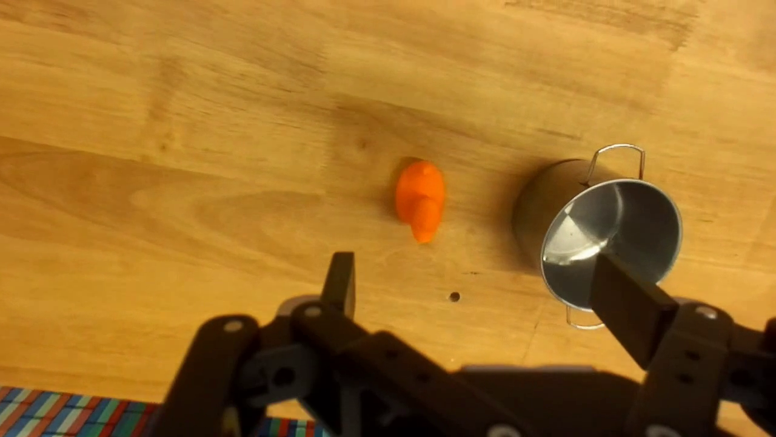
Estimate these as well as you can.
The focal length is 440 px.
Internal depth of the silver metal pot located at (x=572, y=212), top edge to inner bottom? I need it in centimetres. 6.0
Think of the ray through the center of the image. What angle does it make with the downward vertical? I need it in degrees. 21
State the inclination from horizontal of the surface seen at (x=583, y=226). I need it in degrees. 6
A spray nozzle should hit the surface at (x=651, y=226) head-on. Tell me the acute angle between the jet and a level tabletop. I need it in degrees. 15
